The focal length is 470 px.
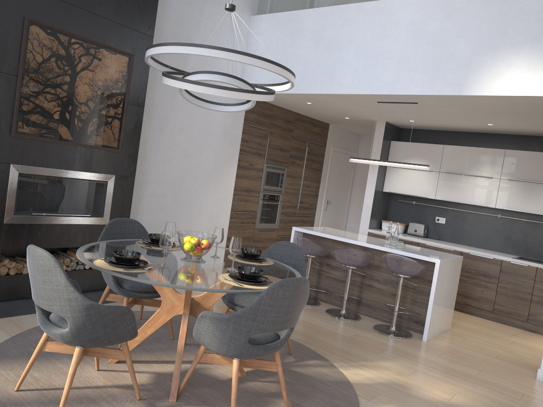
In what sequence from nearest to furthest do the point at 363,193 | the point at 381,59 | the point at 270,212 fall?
the point at 381,59
the point at 363,193
the point at 270,212

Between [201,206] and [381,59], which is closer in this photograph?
[381,59]

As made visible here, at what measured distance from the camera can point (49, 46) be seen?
4065 mm

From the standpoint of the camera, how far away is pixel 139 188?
5416 millimetres

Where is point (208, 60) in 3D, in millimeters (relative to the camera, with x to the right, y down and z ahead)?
(-794, -1805, 5939)

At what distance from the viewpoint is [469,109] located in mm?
5295

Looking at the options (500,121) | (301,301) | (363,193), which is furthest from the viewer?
(363,193)

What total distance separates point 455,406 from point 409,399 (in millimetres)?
337

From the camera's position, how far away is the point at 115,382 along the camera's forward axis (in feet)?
9.62

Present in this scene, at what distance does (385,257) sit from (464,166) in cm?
255

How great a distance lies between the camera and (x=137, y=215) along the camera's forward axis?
5.45 meters

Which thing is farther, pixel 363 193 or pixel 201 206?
pixel 363 193

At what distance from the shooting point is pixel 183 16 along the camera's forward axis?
5.53 meters

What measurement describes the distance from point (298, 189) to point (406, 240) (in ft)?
6.65

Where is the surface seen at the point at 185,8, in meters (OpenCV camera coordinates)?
(-1.01, -2.29, 5.54)

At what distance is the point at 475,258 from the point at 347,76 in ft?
9.69

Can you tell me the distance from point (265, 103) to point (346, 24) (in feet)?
5.99

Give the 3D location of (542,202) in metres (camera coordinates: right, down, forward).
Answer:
(3.47, -0.01, 6.01)

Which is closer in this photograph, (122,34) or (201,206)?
(122,34)

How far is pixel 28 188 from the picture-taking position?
4140mm

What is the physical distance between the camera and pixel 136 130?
4.89m

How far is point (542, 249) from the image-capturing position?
626 cm

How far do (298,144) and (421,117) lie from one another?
2117 mm
